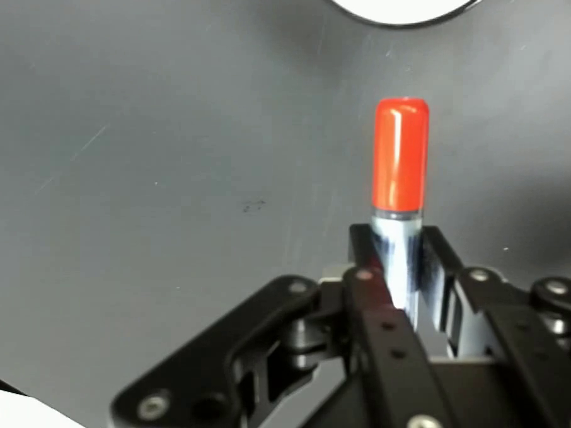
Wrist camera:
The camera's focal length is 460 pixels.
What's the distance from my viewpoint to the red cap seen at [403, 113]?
About 14.9 centimetres.
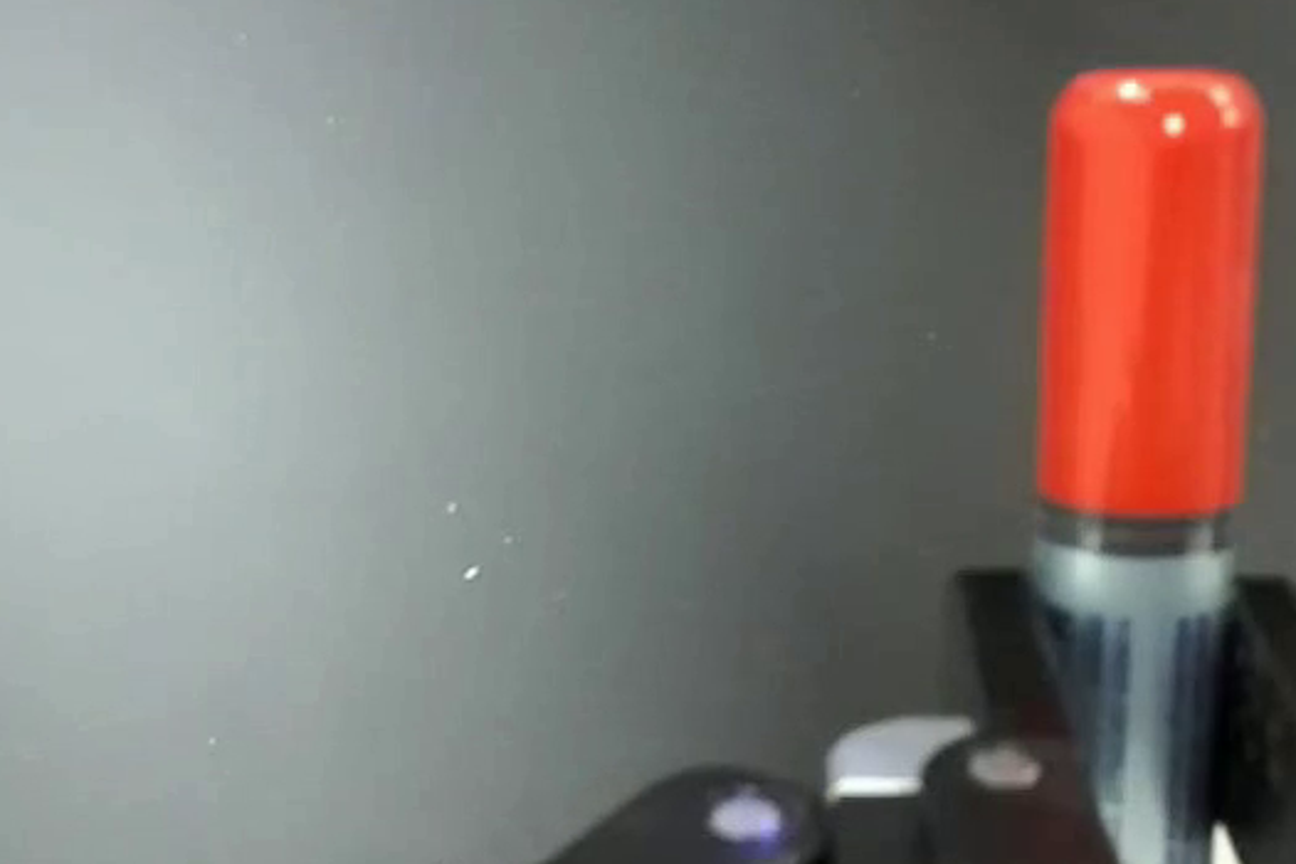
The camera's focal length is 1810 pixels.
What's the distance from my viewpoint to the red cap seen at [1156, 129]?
About 15.0 centimetres.
